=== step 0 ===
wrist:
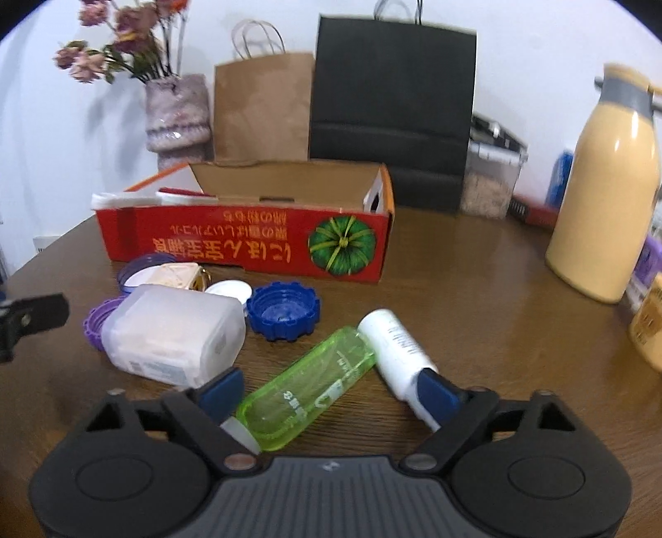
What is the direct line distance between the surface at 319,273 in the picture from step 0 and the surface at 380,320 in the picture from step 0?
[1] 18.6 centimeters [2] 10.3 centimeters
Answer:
[2] 10.3 centimeters
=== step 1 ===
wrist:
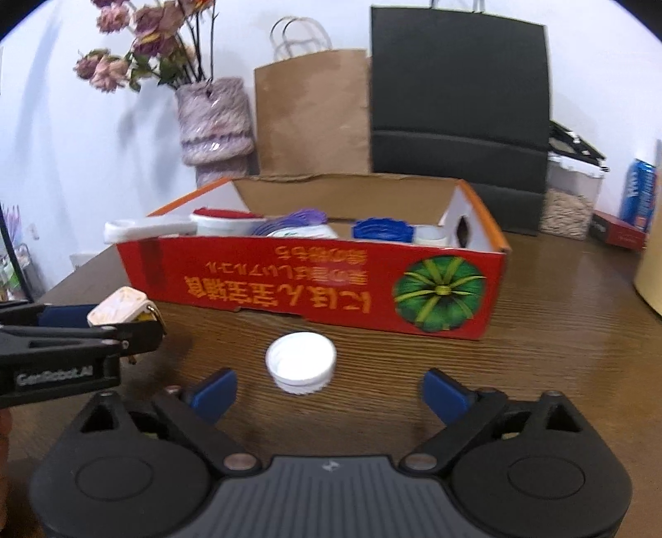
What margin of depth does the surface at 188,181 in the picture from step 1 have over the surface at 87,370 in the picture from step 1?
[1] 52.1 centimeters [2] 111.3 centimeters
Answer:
[1] 52.1 centimeters
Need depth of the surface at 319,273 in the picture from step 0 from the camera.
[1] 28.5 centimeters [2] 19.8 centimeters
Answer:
[1] 28.5 centimeters
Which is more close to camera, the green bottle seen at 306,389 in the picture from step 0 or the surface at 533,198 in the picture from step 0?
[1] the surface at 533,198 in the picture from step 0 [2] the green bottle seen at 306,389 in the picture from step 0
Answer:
[2] the green bottle seen at 306,389 in the picture from step 0
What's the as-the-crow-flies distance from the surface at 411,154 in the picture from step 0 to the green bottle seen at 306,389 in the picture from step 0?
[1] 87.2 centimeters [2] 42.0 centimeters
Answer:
[2] 42.0 centimeters
